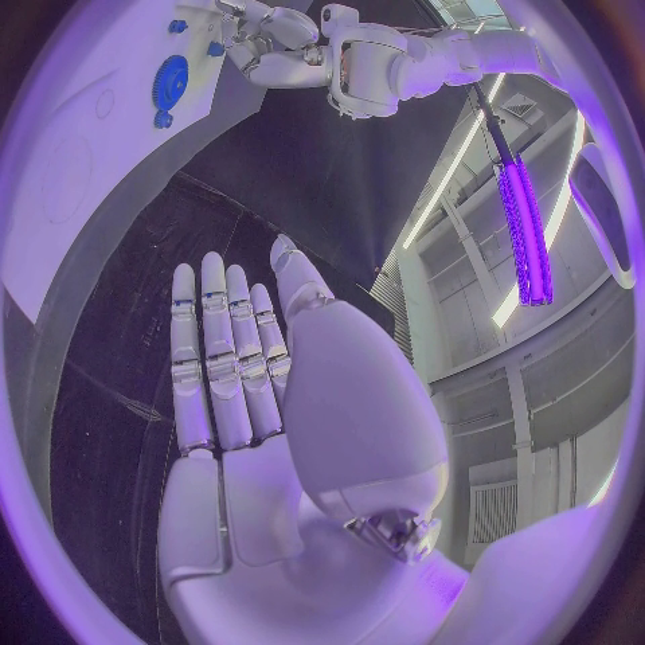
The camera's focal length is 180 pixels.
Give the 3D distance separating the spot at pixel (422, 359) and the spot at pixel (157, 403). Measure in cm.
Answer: ~203 cm
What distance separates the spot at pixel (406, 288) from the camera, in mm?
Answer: ~1927 mm
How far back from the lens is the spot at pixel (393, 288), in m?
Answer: ~1.71 m
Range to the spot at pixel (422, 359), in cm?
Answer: ~166 cm
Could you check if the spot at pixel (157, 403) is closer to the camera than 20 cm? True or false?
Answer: False
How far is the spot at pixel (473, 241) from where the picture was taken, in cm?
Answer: ~175 cm
